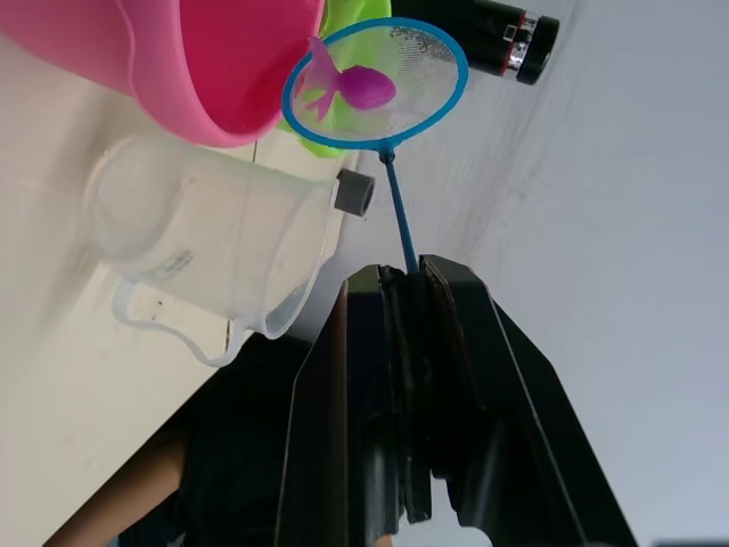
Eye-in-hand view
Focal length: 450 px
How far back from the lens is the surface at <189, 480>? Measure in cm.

82.1

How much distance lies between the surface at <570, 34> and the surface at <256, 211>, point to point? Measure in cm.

58.1

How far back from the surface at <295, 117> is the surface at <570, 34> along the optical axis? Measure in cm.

42.3

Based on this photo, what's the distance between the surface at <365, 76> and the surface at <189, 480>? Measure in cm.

85.2

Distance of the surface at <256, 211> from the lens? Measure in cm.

22.4

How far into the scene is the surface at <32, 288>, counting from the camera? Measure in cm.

22.1

